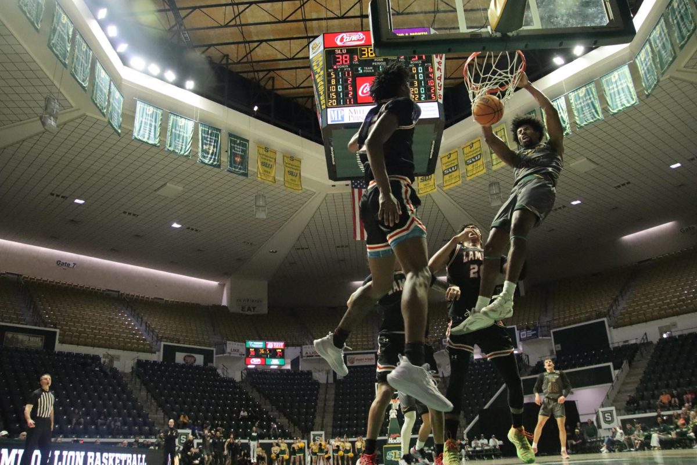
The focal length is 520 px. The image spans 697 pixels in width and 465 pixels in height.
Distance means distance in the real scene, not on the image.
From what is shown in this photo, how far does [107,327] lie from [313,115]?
45.7 ft

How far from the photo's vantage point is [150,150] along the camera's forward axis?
17.1 metres

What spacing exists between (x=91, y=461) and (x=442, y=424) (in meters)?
7.65

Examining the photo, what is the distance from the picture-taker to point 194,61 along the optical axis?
63.0 ft

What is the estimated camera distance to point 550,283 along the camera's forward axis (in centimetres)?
3147

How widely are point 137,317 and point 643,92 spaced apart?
24758 mm

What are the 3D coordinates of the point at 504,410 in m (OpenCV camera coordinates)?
(4.87, 5.56, 16.19)

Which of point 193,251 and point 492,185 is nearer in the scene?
point 492,185

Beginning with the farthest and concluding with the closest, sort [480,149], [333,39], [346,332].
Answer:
[480,149] → [333,39] → [346,332]

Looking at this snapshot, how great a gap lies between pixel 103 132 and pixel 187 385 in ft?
40.0

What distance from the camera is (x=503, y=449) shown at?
15336mm

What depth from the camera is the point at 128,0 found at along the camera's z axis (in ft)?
53.9

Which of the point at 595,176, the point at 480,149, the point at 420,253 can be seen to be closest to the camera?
the point at 420,253

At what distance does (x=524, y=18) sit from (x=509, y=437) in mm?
3806

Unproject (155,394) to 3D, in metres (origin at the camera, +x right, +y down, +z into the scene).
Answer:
(-7.99, 6.72, 21.44)

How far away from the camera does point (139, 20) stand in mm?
17406

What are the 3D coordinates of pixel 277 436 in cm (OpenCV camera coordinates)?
(-293, 849, 2153)

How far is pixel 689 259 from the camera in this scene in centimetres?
2494

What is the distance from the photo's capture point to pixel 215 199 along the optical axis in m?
21.0

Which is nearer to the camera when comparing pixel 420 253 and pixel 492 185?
pixel 420 253

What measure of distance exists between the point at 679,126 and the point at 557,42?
50.2ft

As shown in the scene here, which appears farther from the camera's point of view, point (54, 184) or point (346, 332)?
point (54, 184)

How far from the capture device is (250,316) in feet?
104
